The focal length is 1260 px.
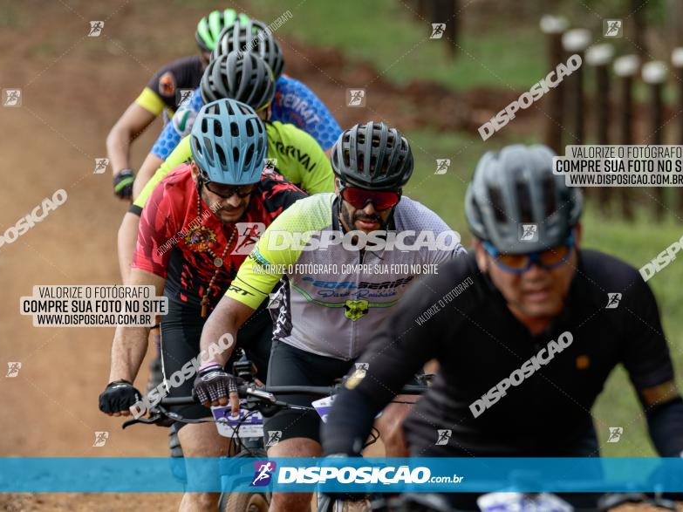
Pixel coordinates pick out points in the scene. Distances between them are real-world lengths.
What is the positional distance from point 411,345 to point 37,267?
1411 centimetres

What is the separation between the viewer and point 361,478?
476cm

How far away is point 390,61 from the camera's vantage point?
2849 centimetres

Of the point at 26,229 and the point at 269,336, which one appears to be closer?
the point at 269,336

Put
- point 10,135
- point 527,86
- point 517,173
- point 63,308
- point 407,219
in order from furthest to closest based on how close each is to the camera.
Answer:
1. point 527,86
2. point 10,135
3. point 63,308
4. point 407,219
5. point 517,173

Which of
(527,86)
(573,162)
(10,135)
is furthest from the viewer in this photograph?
(527,86)

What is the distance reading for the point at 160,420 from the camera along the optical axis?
645 centimetres

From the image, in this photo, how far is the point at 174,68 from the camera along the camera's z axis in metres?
10.3

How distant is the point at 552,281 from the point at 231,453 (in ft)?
11.1

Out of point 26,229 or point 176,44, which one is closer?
point 26,229

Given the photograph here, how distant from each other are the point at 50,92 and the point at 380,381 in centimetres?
2164

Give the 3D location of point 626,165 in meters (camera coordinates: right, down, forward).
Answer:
(3.12, -0.99, 13.72)

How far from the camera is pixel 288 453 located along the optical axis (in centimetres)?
625

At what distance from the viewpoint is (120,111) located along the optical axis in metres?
24.0

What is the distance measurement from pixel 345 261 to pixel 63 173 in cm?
1565

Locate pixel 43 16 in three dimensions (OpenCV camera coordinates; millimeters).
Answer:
(-6877, -5531, 29049)

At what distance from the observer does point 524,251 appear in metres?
3.95

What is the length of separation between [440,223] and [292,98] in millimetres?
3049

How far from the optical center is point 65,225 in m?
19.4

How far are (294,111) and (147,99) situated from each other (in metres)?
1.64

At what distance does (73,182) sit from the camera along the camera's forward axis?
2105 centimetres

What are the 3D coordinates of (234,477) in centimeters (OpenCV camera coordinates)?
(-58, 120, 684)

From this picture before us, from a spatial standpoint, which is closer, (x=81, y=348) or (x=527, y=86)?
(x=81, y=348)
